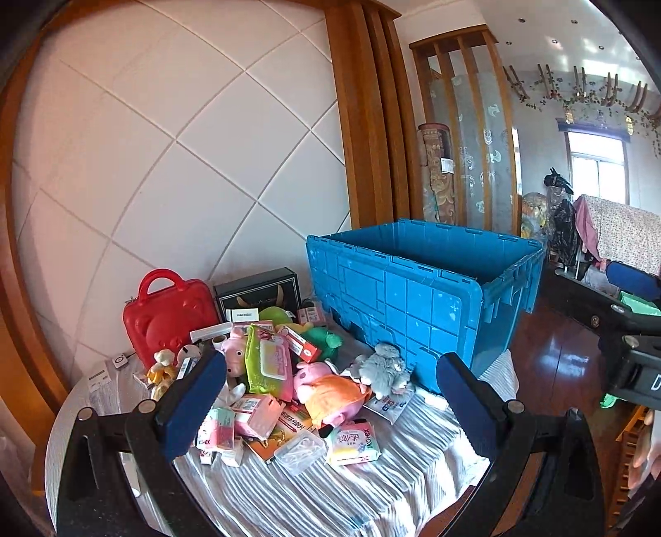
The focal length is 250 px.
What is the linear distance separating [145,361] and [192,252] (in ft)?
1.420

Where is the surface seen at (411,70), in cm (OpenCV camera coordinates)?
(60.5, -153.8, 132.4)

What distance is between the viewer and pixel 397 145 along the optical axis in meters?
1.141

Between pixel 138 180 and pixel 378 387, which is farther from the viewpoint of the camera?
pixel 138 180

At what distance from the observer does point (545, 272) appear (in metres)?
2.821

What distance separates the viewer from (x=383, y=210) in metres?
1.184

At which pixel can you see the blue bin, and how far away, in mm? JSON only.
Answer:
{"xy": [413, 289], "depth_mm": 417}

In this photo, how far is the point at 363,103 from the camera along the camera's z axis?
39.47 inches

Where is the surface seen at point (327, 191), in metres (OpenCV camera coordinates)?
(-0.008, -0.412, 1.140)

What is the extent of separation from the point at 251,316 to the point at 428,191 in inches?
49.06

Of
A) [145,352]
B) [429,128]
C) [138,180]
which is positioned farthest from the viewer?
[429,128]

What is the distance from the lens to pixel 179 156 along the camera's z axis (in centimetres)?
72.0

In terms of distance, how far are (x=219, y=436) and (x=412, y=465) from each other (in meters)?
0.347

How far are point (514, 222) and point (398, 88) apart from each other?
3.550ft

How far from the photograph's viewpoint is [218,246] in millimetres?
900

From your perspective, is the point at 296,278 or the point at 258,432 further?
the point at 296,278

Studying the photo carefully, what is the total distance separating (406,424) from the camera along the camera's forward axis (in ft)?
1.421

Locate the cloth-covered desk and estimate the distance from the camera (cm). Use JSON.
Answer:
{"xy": [372, 488], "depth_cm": 31.3}

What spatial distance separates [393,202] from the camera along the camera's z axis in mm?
1259
